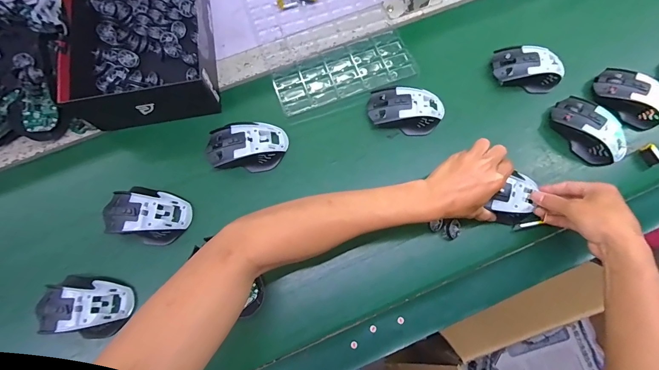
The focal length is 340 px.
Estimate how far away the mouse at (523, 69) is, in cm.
54.5
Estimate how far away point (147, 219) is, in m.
0.449
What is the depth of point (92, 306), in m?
0.414
